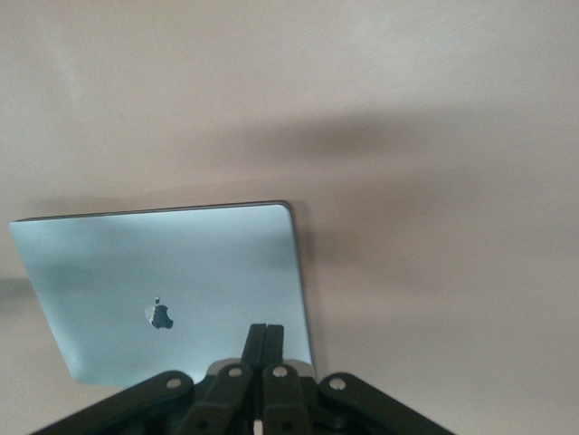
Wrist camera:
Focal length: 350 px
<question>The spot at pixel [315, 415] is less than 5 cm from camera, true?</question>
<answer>Nope</answer>
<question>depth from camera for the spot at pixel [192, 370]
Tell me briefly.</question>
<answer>Roughly 37.2 cm.</answer>
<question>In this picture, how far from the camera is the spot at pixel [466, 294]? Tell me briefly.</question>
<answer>The spot at pixel [466, 294] sits about 28.8 cm away.</answer>
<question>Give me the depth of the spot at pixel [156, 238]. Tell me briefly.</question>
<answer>Roughly 32.3 cm from the viewpoint.</answer>
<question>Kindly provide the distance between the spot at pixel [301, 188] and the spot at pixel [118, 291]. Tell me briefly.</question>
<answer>Roughly 22.2 cm in a straight line.</answer>
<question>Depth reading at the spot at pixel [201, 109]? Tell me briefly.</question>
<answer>28.2 cm, roughly.</answer>
